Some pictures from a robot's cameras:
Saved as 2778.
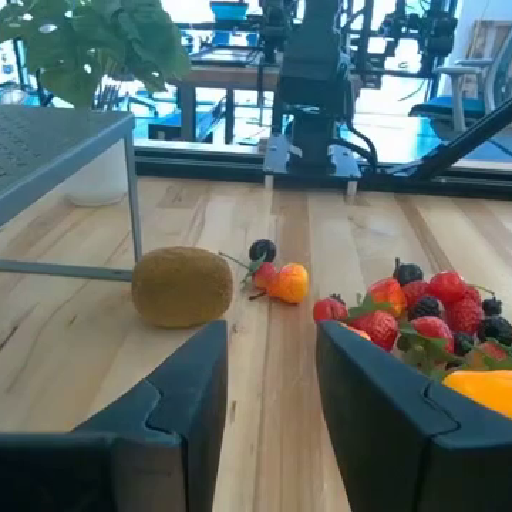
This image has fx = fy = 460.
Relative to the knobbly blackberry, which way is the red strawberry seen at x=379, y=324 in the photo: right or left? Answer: left
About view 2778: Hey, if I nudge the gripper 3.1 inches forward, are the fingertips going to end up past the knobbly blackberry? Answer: nope
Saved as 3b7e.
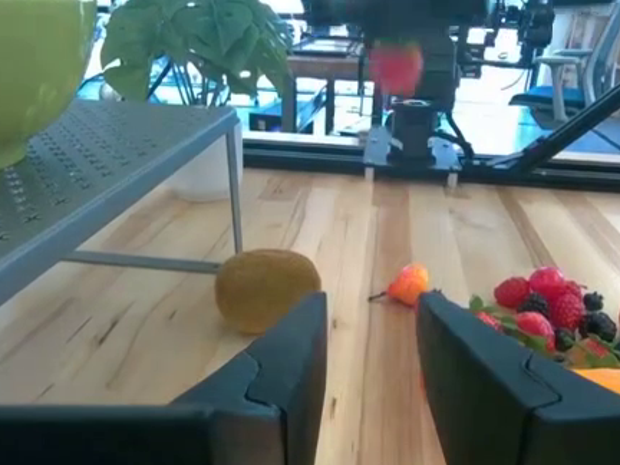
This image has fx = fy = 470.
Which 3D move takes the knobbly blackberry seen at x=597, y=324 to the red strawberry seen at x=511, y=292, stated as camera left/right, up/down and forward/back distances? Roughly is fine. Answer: 2 inches left, then 1 inch up, then 1 inch forward
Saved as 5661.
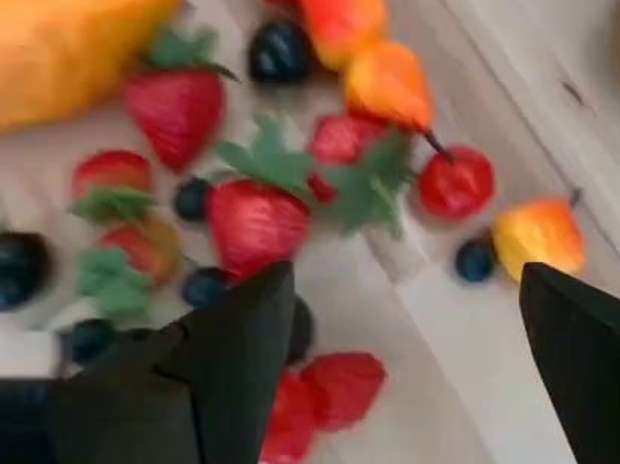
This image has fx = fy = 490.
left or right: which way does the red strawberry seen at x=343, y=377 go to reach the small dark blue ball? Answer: right
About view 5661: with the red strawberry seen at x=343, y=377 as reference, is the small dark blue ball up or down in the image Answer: up
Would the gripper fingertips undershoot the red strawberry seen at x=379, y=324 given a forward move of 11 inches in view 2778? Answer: nope
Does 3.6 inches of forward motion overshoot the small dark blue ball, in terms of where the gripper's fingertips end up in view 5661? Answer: yep
